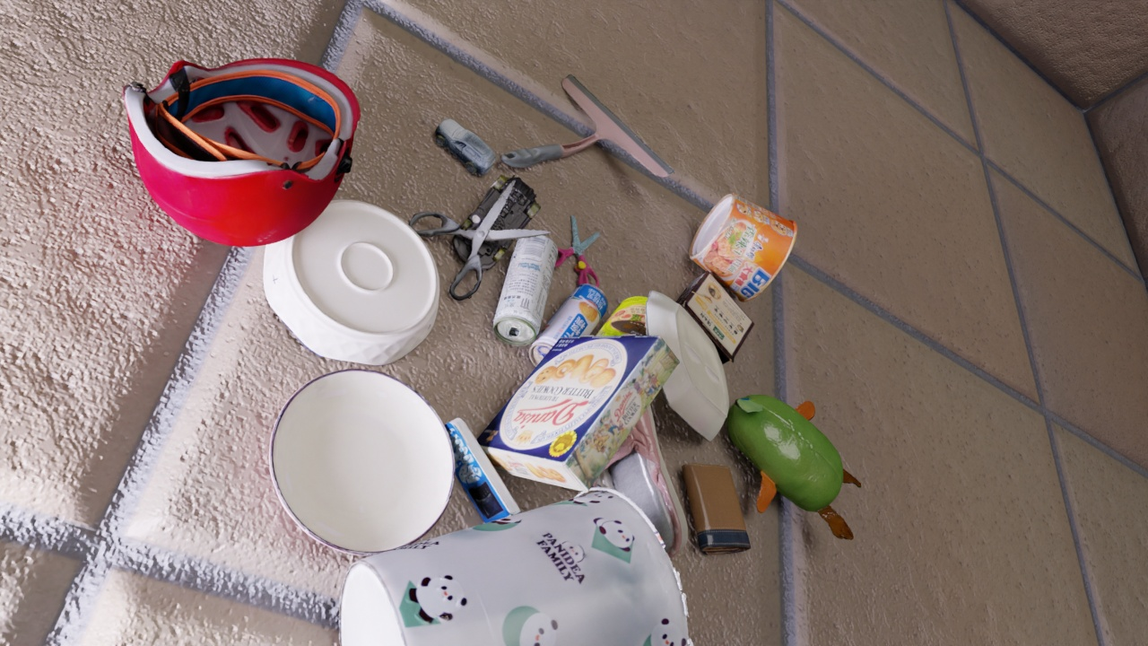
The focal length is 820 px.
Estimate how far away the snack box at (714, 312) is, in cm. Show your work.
Opposite edges: (693, 281), (741, 345)
Physical size ≈ 12.1 cm
Size in pixels = √((741 − 693)² + (345 − 281)²) = 80 px
Depth = focal length × physical size ÷ size in pixels = 820 × 12.1 ÷ 80 = 124.0 cm
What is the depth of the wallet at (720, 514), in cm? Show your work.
Opposite edges: (703, 464), (725, 552)
Physical size ≈ 12.0 cm
Size in pixels = √((725 − 703)² + (552 − 464)²) = 91 px
Depth = focal length × physical size ÷ size in pixels = 820 × 12.0 ÷ 91 = 108.1 cm
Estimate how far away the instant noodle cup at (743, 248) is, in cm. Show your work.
Opposite edges: (792, 221), (740, 300)
Physical size ≈ 14.9 cm
Size in pixels = √((792 − 740)² + (300 − 221)²) = 95 px
Depth = focal length × physical size ÷ size in pixels = 820 × 14.9 ÷ 95 = 128.6 cm
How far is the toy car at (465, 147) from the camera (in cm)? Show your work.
Opposite edges: (439, 123), (490, 169)
Physical size ≈ 9.3 cm
Size in pixels = √((490 − 439)² + (169 − 123)²) = 69 px
Depth = focal length × physical size ÷ size in pixels = 820 × 9.3 ÷ 69 = 110.5 cm
